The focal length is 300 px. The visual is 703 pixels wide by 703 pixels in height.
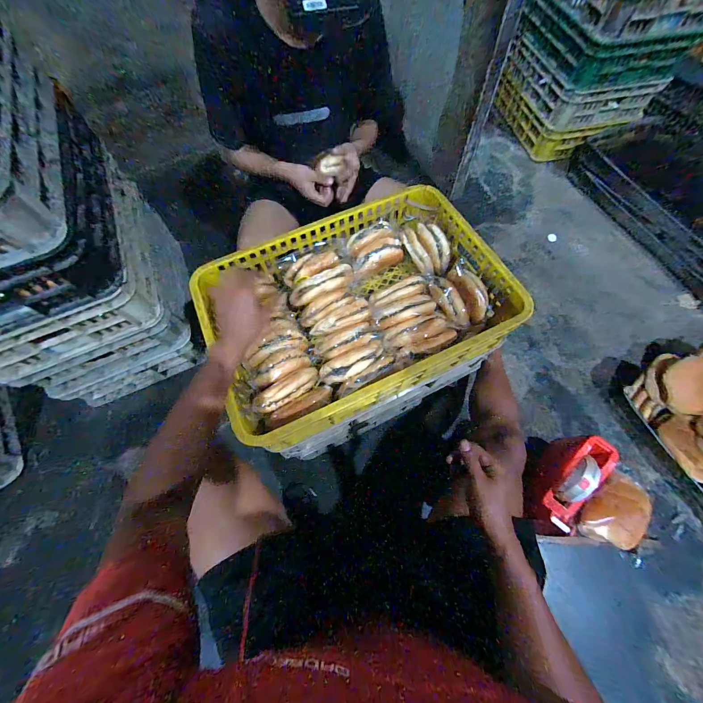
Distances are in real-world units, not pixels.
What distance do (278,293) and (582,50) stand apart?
1465 mm

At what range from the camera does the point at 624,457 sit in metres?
0.86

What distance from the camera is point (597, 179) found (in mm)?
1280

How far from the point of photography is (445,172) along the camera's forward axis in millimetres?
1108

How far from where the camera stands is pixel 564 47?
3.768 feet

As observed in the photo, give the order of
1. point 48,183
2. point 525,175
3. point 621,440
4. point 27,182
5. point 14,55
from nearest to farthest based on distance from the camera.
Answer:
point 27,182
point 48,183
point 14,55
point 621,440
point 525,175

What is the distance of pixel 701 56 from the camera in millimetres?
1208

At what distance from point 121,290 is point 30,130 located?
0.30 meters

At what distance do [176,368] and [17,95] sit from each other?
2.269 feet

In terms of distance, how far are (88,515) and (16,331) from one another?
2.326 feet

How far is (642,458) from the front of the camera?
82.5 cm

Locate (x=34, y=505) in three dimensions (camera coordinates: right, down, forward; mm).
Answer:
(-965, 470, 906)

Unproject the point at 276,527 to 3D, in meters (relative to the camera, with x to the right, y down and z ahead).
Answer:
(-0.146, 0.344, 0.581)

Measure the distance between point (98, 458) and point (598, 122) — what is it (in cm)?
227.5

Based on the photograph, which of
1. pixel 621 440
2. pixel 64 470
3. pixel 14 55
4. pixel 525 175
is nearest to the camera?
pixel 14 55

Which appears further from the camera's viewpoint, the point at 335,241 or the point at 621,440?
the point at 621,440

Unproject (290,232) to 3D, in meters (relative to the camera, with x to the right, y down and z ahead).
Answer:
(-0.137, -0.269, 0.675)

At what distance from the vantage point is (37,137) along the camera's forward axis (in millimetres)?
562

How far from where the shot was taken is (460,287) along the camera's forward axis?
2.227 feet

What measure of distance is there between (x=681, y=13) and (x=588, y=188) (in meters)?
0.51

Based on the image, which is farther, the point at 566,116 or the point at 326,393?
the point at 566,116

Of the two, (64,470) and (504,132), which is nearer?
(64,470)

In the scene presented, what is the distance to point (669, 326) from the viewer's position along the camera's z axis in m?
1.16
